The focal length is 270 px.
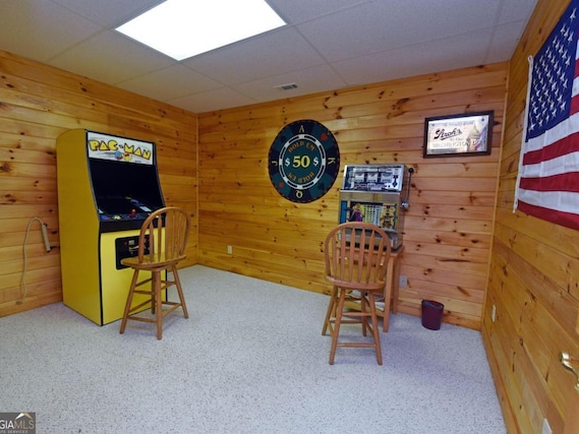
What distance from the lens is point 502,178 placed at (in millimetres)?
2219

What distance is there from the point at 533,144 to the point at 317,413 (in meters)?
1.86

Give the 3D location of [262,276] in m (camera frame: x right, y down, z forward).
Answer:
(-0.38, 0.83, 3.81)

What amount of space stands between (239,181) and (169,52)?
1.81 meters

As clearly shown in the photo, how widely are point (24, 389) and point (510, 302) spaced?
2.96 m

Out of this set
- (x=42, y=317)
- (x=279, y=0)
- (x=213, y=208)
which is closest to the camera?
(x=279, y=0)

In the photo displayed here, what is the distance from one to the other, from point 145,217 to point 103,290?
71 centimetres

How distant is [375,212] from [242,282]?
2.06 m

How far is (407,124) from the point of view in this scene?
2.72m

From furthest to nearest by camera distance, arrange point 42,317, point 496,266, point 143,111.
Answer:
point 143,111, point 42,317, point 496,266

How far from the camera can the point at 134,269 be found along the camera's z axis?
2.47 meters

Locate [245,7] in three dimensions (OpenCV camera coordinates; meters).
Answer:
(-0.28, -1.37, 1.80)

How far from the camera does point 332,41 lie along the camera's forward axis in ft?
6.95

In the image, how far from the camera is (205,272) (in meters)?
4.02

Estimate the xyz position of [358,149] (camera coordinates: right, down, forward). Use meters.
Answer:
(0.76, -0.74, 2.99)

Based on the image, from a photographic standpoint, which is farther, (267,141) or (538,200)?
(267,141)

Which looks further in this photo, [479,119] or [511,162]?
[479,119]

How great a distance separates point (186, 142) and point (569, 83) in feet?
13.5

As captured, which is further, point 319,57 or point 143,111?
point 143,111

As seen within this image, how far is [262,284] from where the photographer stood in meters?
3.64

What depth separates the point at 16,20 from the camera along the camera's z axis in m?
1.99

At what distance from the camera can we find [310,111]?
10.7ft

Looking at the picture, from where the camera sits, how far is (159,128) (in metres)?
3.77
